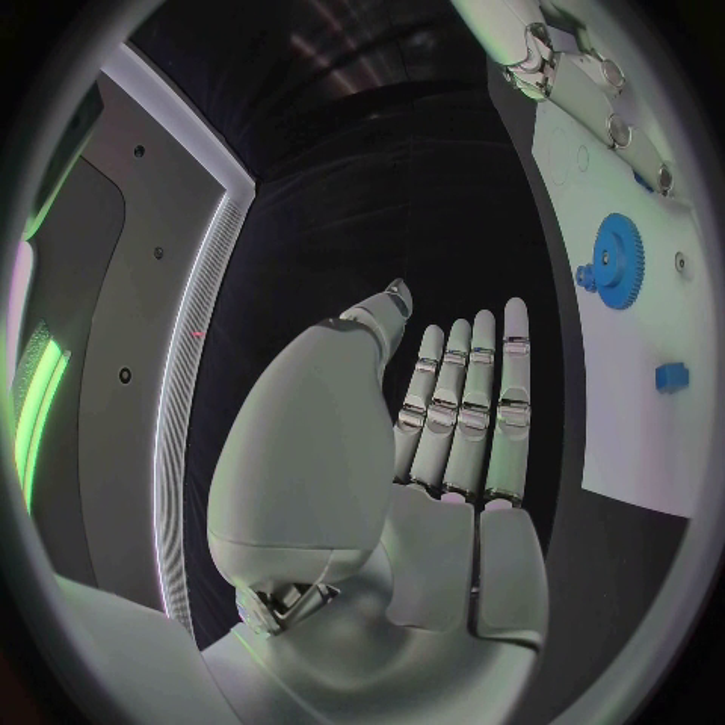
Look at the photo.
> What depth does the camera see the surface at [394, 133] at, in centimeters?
86.6
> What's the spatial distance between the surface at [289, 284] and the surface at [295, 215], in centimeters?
40.7
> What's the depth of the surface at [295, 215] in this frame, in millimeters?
1006
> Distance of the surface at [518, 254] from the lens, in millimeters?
523
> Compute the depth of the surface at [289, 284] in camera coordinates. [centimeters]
87.4
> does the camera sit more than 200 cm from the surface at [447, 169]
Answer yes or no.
no
